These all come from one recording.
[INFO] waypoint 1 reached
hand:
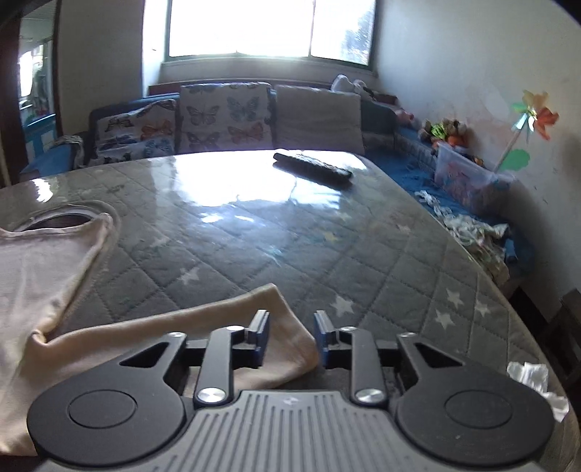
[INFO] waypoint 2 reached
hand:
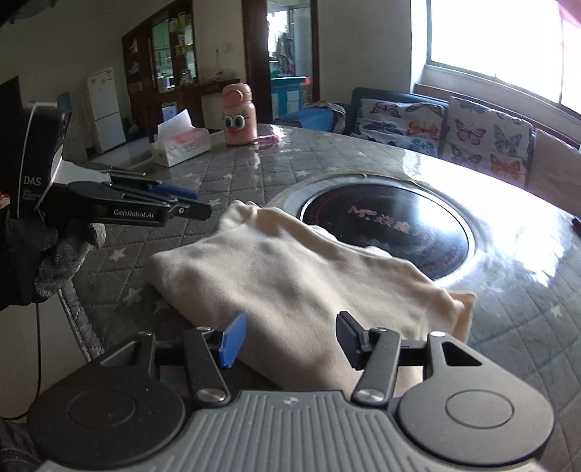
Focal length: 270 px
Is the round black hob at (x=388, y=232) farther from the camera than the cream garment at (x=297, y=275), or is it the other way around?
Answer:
The round black hob
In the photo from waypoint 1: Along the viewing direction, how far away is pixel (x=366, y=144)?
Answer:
1800 millimetres
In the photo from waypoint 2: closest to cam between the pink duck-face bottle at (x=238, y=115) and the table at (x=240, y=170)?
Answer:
The table
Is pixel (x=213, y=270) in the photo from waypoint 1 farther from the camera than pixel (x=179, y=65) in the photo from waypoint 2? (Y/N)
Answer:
N
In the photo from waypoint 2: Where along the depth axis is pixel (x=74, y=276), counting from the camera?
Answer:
267 millimetres
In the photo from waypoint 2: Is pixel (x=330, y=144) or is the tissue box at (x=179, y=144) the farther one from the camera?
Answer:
Pixel (x=330, y=144)
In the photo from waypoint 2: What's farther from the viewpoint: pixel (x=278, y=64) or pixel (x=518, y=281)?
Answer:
Pixel (x=278, y=64)
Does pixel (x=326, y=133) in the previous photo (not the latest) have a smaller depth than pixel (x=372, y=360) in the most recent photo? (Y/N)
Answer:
N
